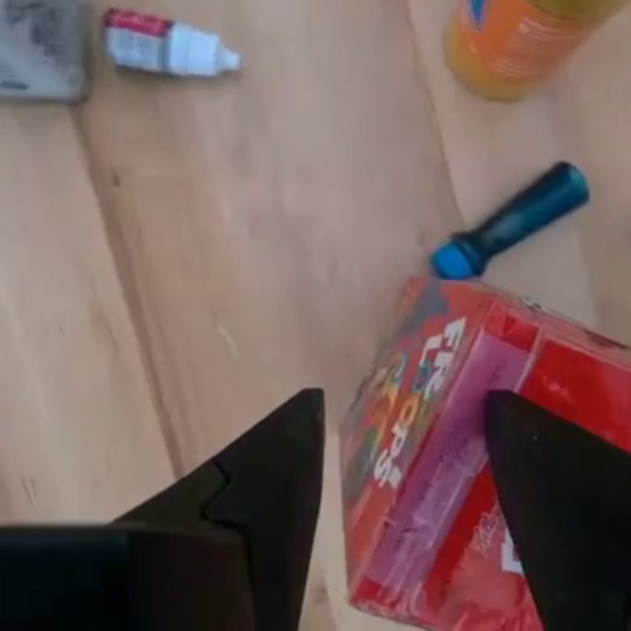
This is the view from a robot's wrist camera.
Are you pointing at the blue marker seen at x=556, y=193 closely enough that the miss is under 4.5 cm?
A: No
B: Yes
A

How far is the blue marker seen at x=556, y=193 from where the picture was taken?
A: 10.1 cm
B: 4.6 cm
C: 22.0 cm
C

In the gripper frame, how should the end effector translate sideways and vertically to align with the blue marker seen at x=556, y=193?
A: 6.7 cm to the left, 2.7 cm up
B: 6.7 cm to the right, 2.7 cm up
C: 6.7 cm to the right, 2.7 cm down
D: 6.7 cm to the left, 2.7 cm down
B

